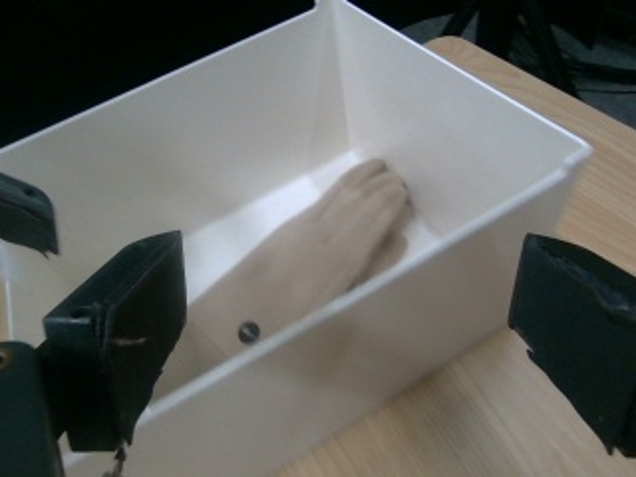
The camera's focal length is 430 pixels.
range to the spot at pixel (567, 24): 124cm
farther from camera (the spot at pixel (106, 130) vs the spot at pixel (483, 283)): the spot at pixel (106, 130)
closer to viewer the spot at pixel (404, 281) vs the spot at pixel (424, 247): the spot at pixel (404, 281)
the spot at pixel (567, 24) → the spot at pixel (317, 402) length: 143cm
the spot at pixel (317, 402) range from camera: 21cm
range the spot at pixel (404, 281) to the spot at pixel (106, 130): 23cm
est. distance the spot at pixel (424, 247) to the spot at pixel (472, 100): 13cm
